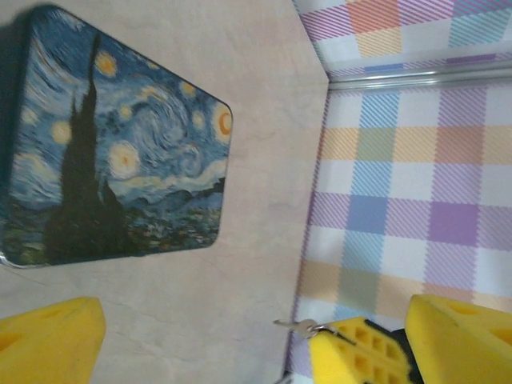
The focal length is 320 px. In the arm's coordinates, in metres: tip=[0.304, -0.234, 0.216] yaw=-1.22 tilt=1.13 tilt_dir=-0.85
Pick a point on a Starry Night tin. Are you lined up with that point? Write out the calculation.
Starry Night tin: pixel (114, 144)
Spot straight below the gripper: (25, 255)
Gap right in the picture: about 0.052 m
Gap up in the picture: about 0.054 m
Picture right, in the arm's axes = (cos(yaw), sin(yaw)) = (cos(-1.22), sin(-1.22)) = (0.344, -0.939)
Picture up, in the arm's axes = (-sin(yaw), cos(yaw)) = (0.939, 0.344)
Move = gap right * picture right + gap up * picture up = 0.052 * (0.344, -0.939) + 0.054 * (0.939, 0.344) = (0.069, -0.030) m
Goal = tip + move = (0.304, -0.234) + (0.069, -0.030) = (0.373, -0.264) m
Length of the move = sqrt(0.069^2 + (-0.030)^2) = 0.075 m
Lined up (within 0.02 m)? 0.075 >= 0.02, so no
